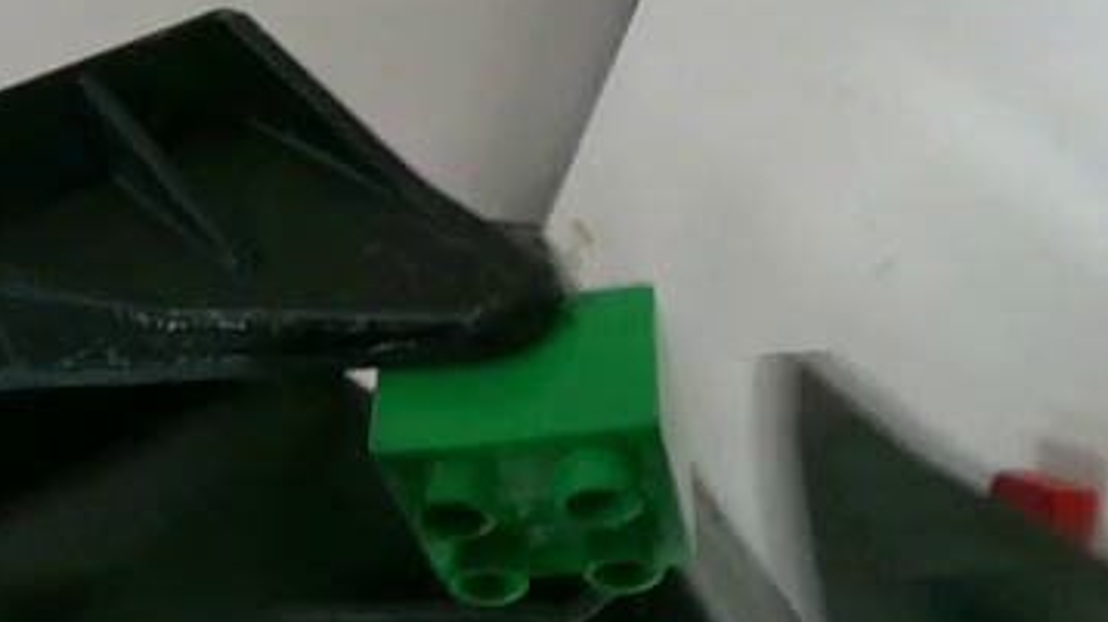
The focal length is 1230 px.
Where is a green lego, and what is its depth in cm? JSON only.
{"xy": [527, 462], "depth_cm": 13.2}
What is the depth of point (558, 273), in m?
0.137
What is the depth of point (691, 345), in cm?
67.5
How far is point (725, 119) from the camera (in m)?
0.670
